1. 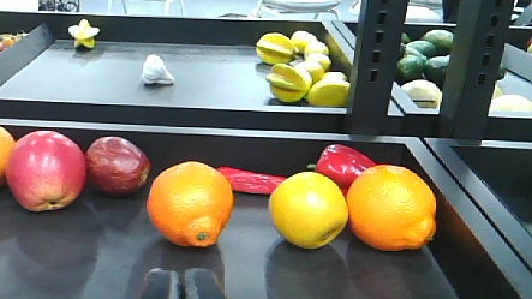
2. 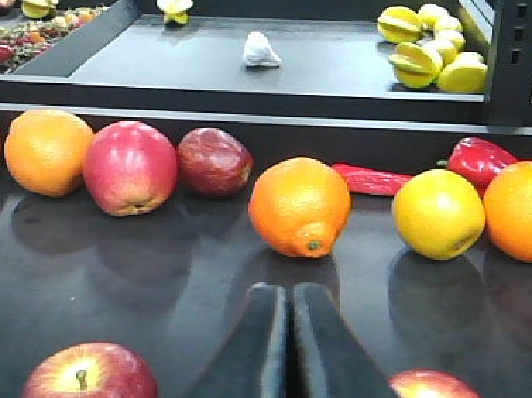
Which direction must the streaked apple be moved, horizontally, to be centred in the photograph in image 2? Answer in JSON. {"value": "right"}
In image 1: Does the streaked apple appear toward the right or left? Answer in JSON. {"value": "left"}
